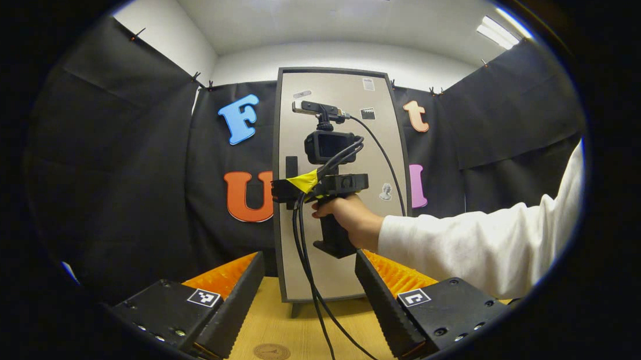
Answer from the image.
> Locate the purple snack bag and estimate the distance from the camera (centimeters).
I can't see the purple snack bag here.
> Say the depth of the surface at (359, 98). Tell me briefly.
Around 49.6 centimeters.
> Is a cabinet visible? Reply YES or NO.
YES
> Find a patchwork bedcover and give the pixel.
I can't answer that: there isn't a patchwork bedcover in the photo.
